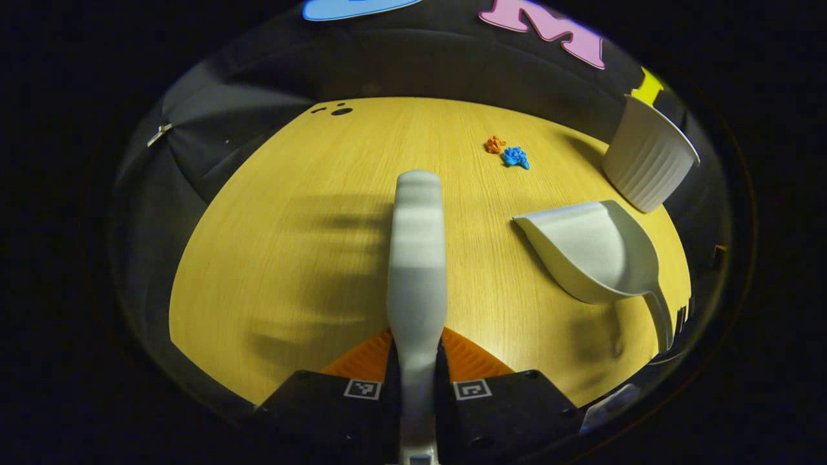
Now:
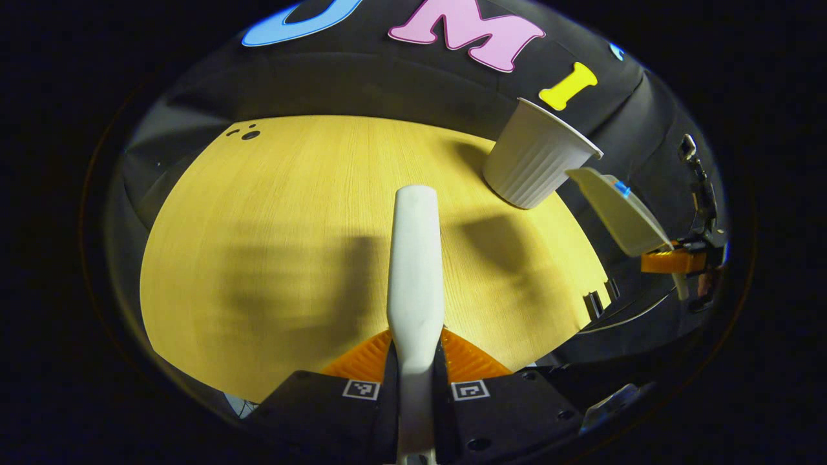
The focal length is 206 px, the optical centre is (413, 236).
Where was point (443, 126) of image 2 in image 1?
[553, 120]
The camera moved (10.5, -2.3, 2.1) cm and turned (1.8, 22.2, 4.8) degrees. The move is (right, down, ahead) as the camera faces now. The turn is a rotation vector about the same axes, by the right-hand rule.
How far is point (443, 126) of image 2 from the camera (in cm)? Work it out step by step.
Match in image 1: (553, 120)
Lens distortion: too large to triangulate
Estimated depth ≈ 55.1 cm
